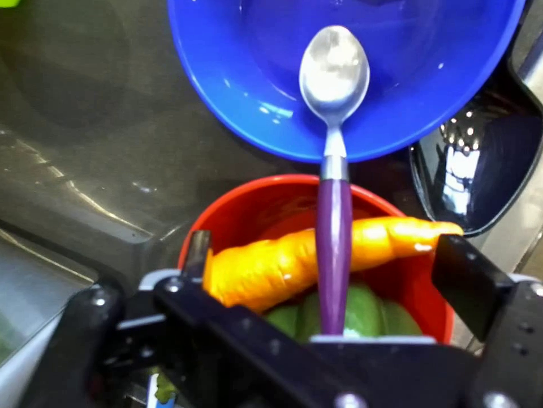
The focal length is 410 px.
Input: Does the red bowl located at [271, 209] lie beyond 100 millimetres of the camera?
Output: Yes.
Input: Going by depth from the camera, is the black ladle located at [473, 164] the nearer one relative to the blue bowl located at [248, 85]?
Output: Yes.
Input: If I'm looking through this camera, how far away is the spot at [212, 24]?
Output: Roughly 201 millimetres.
Input: the depth at the spoon located at [335, 170]?
Output: Roughly 176 millimetres.
Input: How far apart are the carrot located at [258, 271] and the blue bowl located at [248, 85] in real space, point to point?
Output: Roughly 94 millimetres.
Input: How much distance lies between the red bowl located at [271, 209] and the black ladle located at [473, 164], point to point?
Output: Roughly 99 millimetres.
